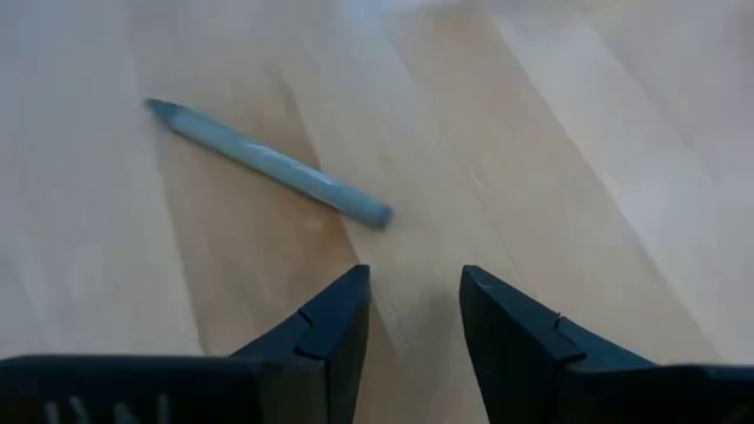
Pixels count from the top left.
(1) How far do the fingertips need to slide left or right to match up with the grey-blue stick near (365, 207)?
Solution: 15 millimetres to the left
(2) I'm the arm. In my wrist camera, how far is the grey-blue stick near (365, 207) above or below where I'm pointing?
Solution: 17 millimetres up
(3) Estimate how much forward motion is left before the fingertips draw level with the grey-blue stick near (365, 207).
Solution: 16 millimetres
